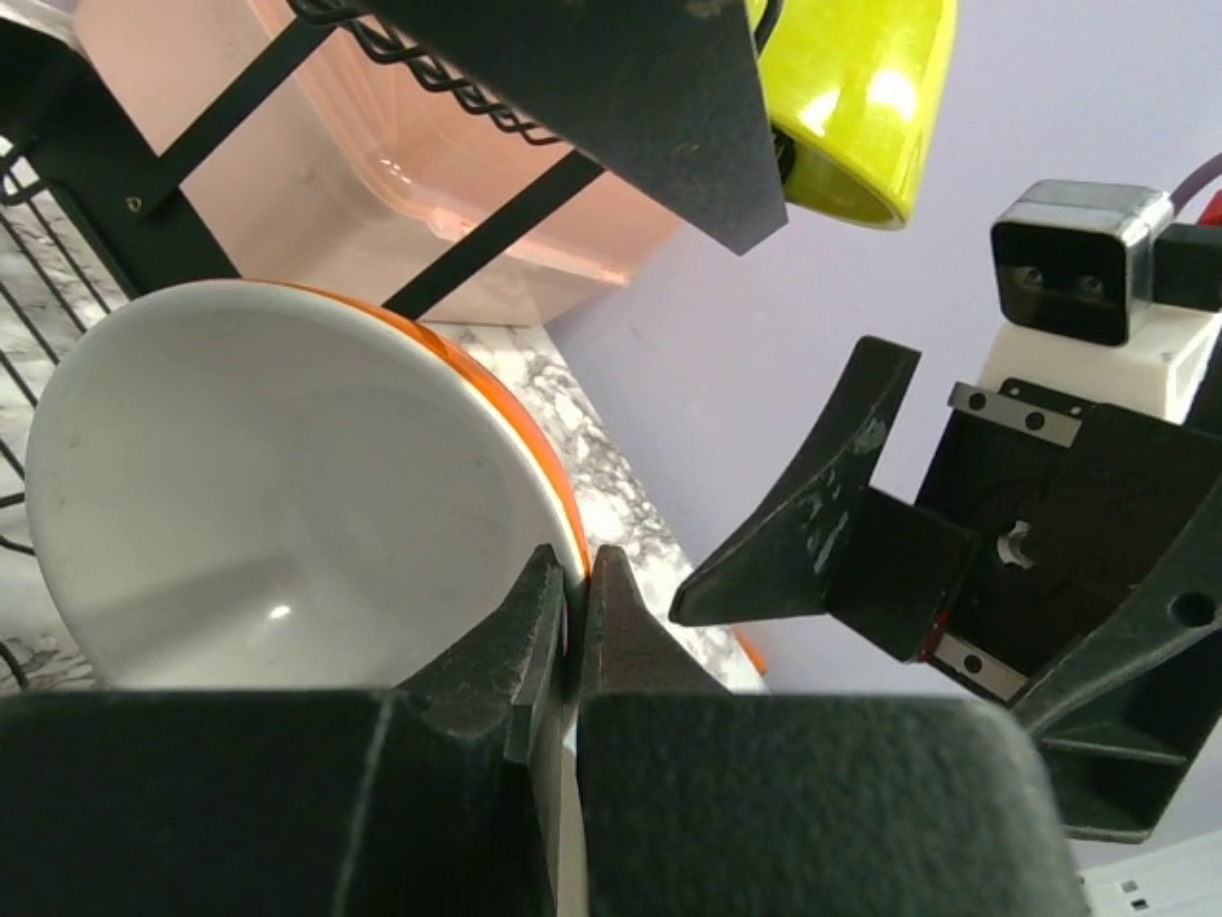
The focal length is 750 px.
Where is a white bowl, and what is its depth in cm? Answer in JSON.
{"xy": [287, 495], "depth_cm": 16.9}
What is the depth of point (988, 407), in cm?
24.8
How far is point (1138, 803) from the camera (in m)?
0.19
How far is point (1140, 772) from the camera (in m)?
0.19
